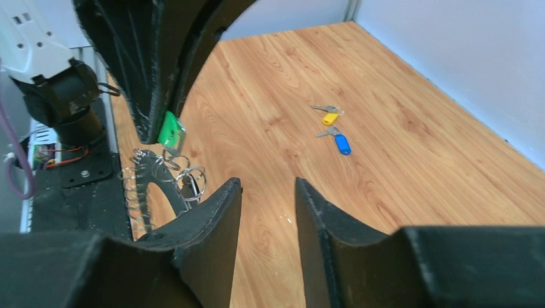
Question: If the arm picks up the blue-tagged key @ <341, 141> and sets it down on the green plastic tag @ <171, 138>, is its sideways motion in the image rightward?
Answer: No.

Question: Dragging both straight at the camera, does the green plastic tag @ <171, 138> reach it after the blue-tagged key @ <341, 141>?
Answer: No.

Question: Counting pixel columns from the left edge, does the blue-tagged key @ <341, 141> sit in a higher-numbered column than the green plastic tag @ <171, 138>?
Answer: Yes.

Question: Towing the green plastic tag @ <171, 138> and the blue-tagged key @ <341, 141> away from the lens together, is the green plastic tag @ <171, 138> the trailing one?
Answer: Yes.

